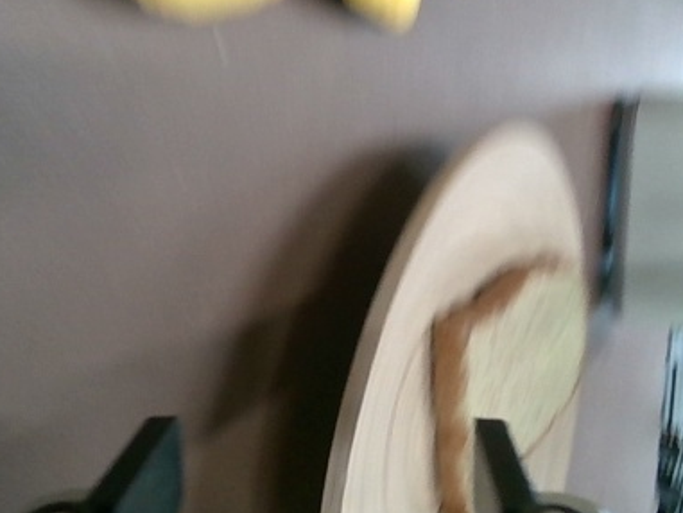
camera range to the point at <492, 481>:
0.14 metres
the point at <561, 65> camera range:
0.52 metres
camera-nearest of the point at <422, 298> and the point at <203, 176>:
the point at <203, 176>
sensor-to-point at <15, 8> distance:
0.15 metres
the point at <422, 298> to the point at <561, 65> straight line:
0.31 metres
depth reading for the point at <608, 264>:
0.73 metres
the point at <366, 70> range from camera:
0.28 metres
